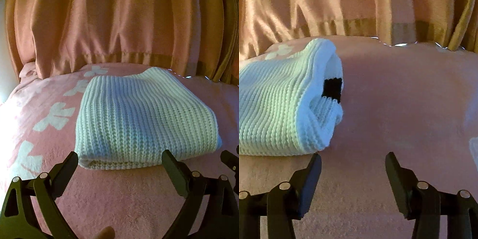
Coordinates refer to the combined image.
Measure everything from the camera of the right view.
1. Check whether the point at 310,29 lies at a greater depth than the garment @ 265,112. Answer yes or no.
Yes
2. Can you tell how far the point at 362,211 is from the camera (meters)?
0.138
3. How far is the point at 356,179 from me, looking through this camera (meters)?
0.163
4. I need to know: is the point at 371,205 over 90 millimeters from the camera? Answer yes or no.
Yes
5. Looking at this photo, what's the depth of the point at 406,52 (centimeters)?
37.5
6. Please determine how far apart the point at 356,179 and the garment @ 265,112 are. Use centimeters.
13.4
